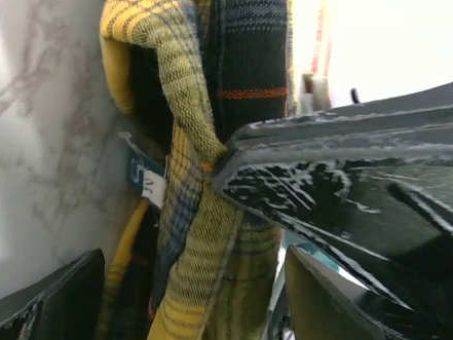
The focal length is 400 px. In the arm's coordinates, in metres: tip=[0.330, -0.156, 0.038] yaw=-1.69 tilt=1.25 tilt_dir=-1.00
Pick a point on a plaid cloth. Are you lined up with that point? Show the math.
Plaid cloth: pixel (212, 19)
Where the gripper would land, going straight down: (138, 250)
Gap right in the image ≈ -0.033 m (measured in the arm's xy plane; from this camera angle, the point appears right of the landing spot)
Gap up in the image ≈ 0.074 m
Image right, in the arm's axes = (cos(yaw), sin(yaw)) = (cos(-1.69), sin(-1.69)) = (-0.119, -0.993)
Image up, in the arm's axes = (-sin(yaw), cos(yaw)) = (0.993, -0.119)
Move = gap right · image right + gap up · image up = -0.033 · (-0.119, -0.993) + 0.074 · (0.993, -0.119) = (0.077, 0.024) m
New position = tip + move = (0.330, -0.156) + (0.077, 0.024) = (0.407, -0.132) m
Length of the move = √(0.077² + 0.024²) = 0.081 m
Lined up (within 0.02 m)? 0.081 ≥ 0.02, so no
